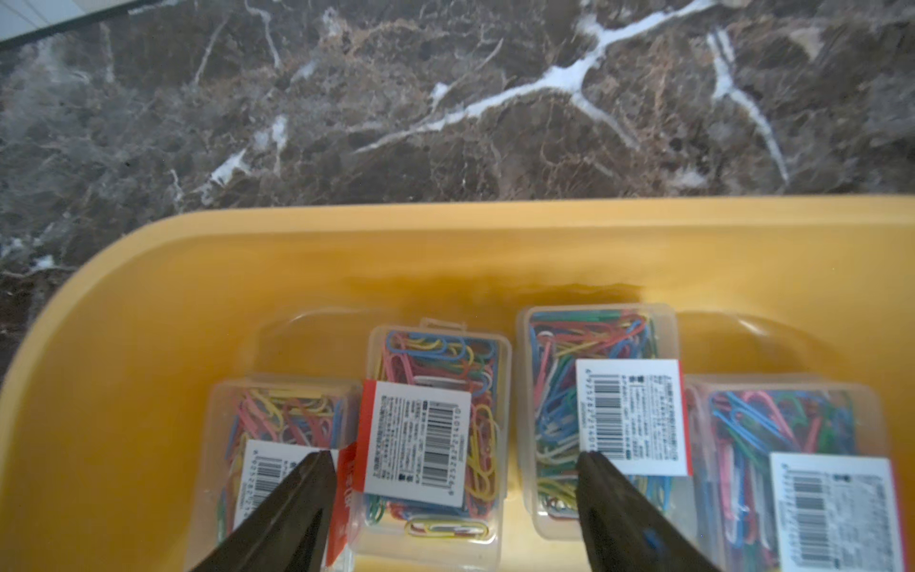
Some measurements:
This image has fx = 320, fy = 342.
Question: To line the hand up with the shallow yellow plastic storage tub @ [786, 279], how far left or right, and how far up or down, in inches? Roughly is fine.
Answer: 4 inches to the right, then 2 inches up

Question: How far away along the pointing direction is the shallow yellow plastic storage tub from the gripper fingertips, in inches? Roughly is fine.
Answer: about 1 inch

